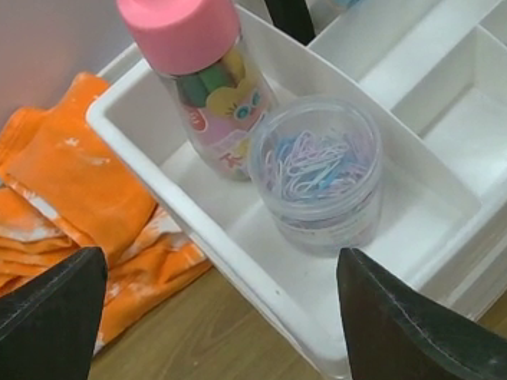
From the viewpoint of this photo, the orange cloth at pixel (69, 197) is 0.495 meters away.
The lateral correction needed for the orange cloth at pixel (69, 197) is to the left.
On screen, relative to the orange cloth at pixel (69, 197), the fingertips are lower.
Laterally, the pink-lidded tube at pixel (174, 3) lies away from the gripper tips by 0.019 meters to the left.
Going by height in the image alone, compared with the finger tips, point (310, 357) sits lower.
